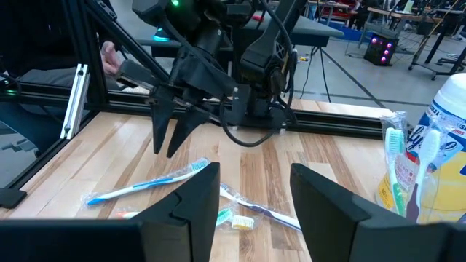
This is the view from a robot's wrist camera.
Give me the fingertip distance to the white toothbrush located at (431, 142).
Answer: roughly 0.207 m
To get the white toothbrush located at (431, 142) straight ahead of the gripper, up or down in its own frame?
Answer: down
